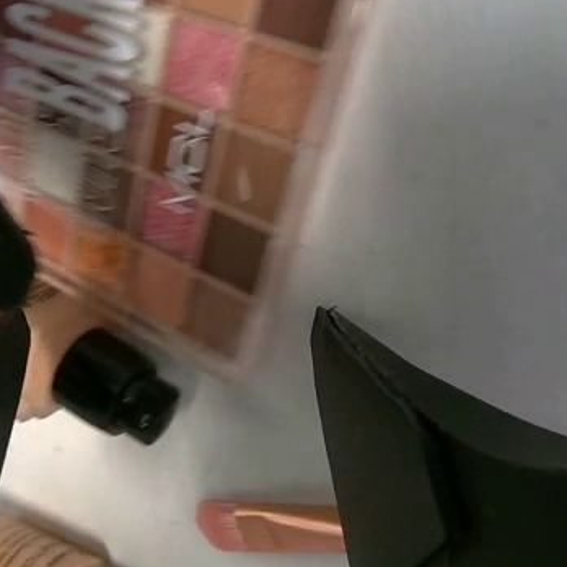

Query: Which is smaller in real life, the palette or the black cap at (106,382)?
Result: the black cap
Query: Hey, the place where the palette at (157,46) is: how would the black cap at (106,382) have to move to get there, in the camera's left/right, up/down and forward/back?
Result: right 0.014 m, up 0.082 m, back 0.014 m
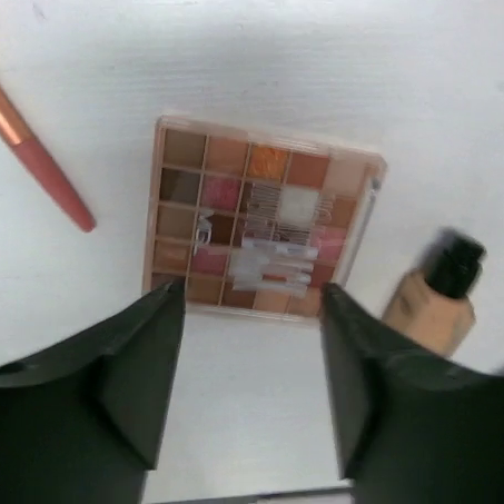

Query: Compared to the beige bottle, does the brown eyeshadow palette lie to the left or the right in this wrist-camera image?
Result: left
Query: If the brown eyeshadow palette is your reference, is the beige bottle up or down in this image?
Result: down
